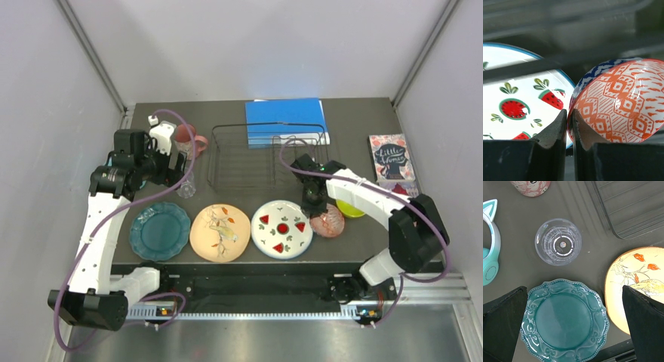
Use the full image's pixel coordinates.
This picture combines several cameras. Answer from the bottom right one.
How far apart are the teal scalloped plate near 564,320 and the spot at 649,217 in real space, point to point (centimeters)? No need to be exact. 30 centimeters
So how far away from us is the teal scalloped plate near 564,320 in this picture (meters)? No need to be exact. 0.38 meters
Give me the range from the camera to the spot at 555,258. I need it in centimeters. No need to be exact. 35 centimeters
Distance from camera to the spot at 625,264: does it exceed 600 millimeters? no
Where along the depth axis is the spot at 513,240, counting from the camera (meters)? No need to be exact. 0.38 meters
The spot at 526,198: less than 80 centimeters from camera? yes
